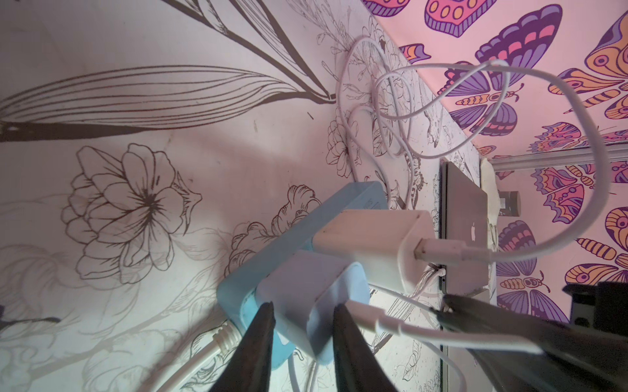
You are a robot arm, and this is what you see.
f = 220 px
Operator: How far does the blue power strip at pixel (x=360, y=195) sit from the gripper fingertips? Use centimetres. Return JSON.
Robot: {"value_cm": 11.1}
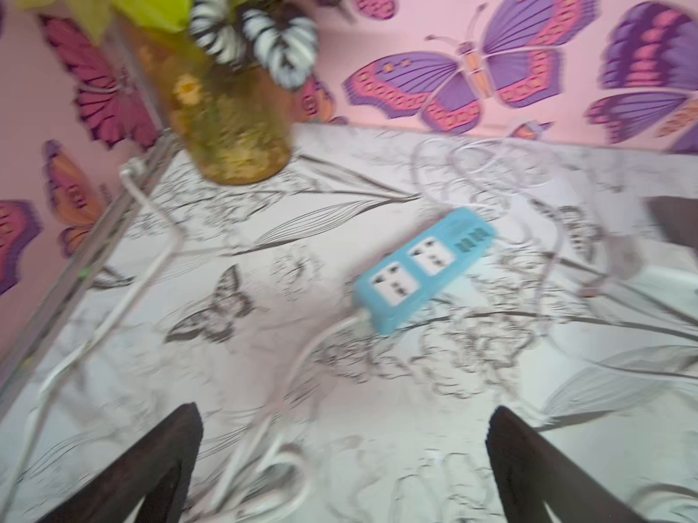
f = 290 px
Operator: How far does the blue power strip at pixel (x=412, y=275) sit from the gripper fingertips? Use centimetres. Return JSON.
Robot: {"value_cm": 19.0}
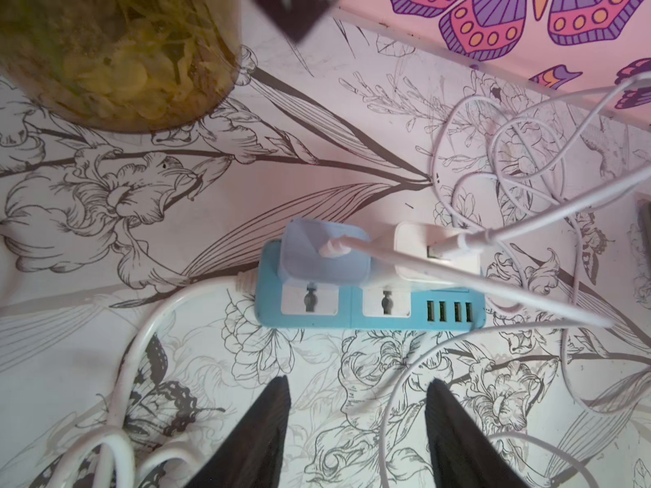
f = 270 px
Operator: How far does the blue power strip at pixel (x=438, y=307) sit from the gripper fingertips? Use centimetres. Return JSON.
Robot: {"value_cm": 10.6}
